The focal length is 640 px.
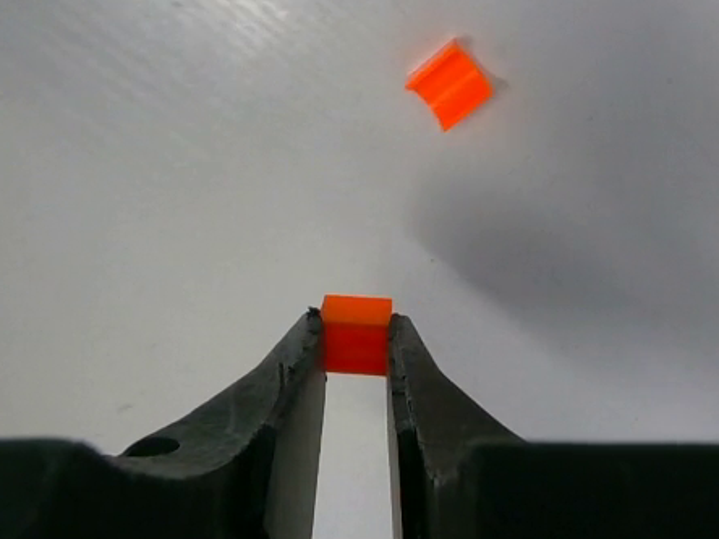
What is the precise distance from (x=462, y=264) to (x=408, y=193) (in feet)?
0.09

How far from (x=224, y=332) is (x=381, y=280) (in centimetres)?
5.9

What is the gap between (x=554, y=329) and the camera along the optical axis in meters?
0.20

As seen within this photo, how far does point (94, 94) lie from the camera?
0.18 meters

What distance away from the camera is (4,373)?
9.73 inches

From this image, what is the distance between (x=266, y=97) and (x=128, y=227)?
0.07 m

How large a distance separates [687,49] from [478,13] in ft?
0.17

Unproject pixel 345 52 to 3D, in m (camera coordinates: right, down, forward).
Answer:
(-0.004, -0.056, 0.163)

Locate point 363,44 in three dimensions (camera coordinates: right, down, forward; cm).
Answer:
(0.1, -5.8, 16.2)

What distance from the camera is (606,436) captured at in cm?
21.6

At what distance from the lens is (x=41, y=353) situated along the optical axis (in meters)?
0.24

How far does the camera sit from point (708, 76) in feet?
0.50

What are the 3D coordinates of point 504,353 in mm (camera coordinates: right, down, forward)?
(47, 27, 205)

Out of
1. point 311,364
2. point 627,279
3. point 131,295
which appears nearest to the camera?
point 311,364

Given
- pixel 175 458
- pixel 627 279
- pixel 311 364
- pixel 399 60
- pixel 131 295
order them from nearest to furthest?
1. pixel 175 458
2. pixel 311 364
3. pixel 399 60
4. pixel 627 279
5. pixel 131 295

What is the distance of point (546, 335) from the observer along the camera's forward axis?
199mm

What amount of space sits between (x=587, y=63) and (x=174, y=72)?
0.11m

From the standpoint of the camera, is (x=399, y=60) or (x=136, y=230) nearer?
(x=399, y=60)

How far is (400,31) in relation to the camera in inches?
6.23

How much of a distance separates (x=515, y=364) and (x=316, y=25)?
12.1 centimetres

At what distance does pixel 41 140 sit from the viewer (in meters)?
0.19

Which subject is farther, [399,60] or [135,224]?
[135,224]
